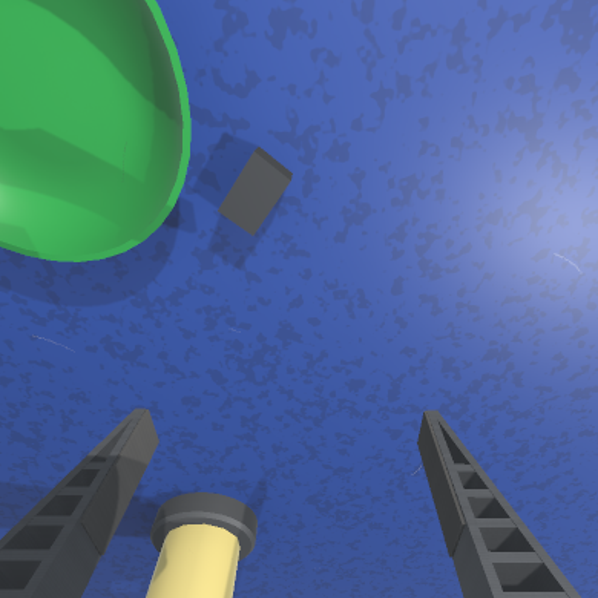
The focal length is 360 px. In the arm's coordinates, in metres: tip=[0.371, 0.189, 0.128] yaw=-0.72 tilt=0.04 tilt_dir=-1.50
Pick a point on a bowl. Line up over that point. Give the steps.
Bowl: pixel (32, 80)
Spot straight below the gripper: (297, 276)
Error right in the picture ≈ -0.104 m
Error up in the picture ≈ 0.087 m
Picture right, in the arm's axes = (cos(yaw), sin(yaw)) = (cos(-0.72), sin(-0.72)) = (0.752, -0.659)
Picture up, in the arm's axes = (-sin(yaw), cos(yaw)) = (0.659, 0.752)
Move = error right * picture right + error up * picture up = -0.104 * (0.752, -0.659) + 0.087 * (0.659, 0.752) = (-0.021, 0.134) m
Goal = tip + move = (0.371, 0.189) + (-0.021, 0.134) = (0.350, 0.323) m
Distance to move = sqrt((-0.021)^2 + 0.134^2) = 0.136 m
Already lined up (within 0.02 m)? 0.136 >= 0.02, so no
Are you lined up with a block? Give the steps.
Block: pixel (255, 190)
Spot straight below the gripper: (297, 276)
Error right in the picture ≈ -0.017 m
Error up in the picture ≈ 0.048 m
Picture right, in the arm's axes = (cos(yaw), sin(yaw)) = (cos(-0.72), sin(-0.72)) = (0.752, -0.659)
Picture up, in the arm's axes = (-sin(yaw), cos(yaw)) = (0.659, 0.752)
Move = error right * picture right + error up * picture up = -0.017 * (0.752, -0.659) + 0.048 * (0.659, 0.752) = (0.019, 0.047) m
Goal = tip + move = (0.371, 0.189) + (0.019, 0.047) = (0.390, 0.236) m
Distance to move = sqrt(0.019^2 + 0.047^2) = 0.051 m
Lined up (within 0.02 m)? 0.051 >= 0.02, so no
